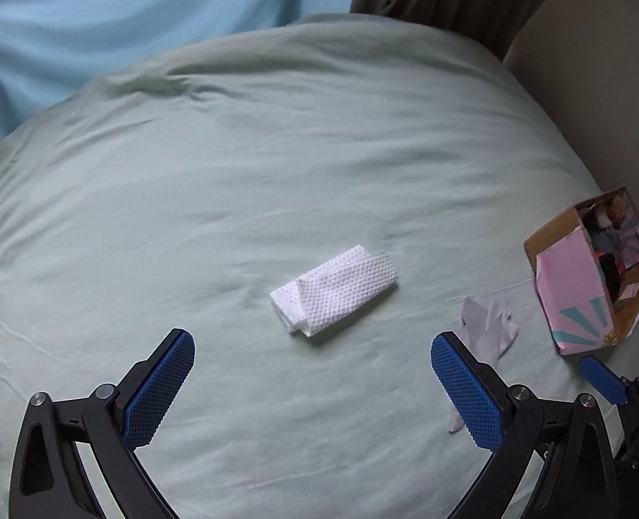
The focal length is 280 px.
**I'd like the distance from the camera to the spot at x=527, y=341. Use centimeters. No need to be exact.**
27

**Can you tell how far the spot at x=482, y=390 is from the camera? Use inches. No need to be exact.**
3

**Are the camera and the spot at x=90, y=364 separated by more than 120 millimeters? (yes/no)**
Yes.

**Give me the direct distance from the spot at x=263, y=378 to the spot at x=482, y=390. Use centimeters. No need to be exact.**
20

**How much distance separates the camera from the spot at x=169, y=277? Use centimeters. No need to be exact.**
25

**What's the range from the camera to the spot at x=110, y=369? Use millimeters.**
199

